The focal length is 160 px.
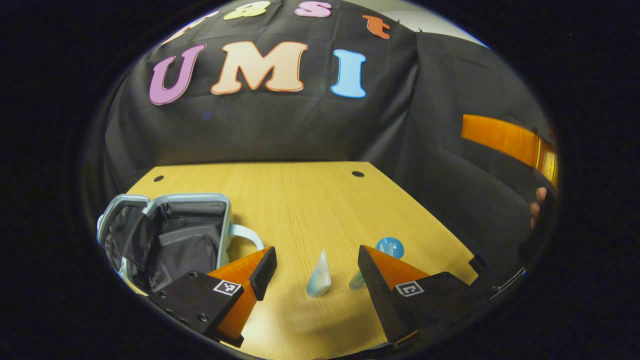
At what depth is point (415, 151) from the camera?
71.6 cm

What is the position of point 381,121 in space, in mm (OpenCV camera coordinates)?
(302, -340, 681)

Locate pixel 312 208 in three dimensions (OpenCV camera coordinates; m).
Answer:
(-0.017, 0.072, 0.404)

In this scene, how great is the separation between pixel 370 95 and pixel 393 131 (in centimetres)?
24.9

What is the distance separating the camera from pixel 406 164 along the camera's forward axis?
74.6 cm

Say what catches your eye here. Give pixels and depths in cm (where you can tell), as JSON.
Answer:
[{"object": "counter", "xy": [300, 200], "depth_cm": 42.6}, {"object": "small clear bottle", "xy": [357, 283]}, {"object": "round blue jar", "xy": [390, 247], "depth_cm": 14.9}, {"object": "suitcase", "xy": [165, 235]}, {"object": "pale blue tube", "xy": [318, 275]}]

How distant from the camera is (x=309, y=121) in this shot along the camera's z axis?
582 millimetres

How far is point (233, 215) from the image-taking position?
33.9 centimetres

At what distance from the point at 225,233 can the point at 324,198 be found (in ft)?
0.958

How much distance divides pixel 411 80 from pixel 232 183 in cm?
94.4

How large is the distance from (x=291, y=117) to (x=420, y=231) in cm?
60.3

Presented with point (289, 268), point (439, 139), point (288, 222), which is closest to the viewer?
point (289, 268)

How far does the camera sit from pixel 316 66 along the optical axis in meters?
0.455

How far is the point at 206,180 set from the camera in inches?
17.72

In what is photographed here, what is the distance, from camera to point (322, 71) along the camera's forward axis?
0.474m

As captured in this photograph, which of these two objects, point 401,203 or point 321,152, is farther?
point 321,152

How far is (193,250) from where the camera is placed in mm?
210

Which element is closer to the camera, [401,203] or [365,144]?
[401,203]
